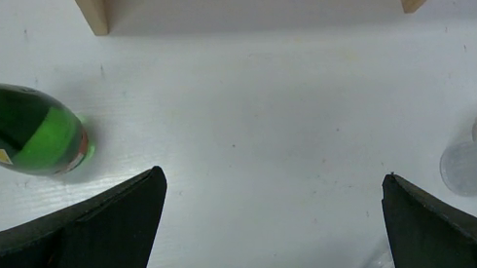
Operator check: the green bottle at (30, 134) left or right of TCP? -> Should be left.
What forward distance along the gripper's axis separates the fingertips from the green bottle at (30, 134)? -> Roughly 94 millimeters.
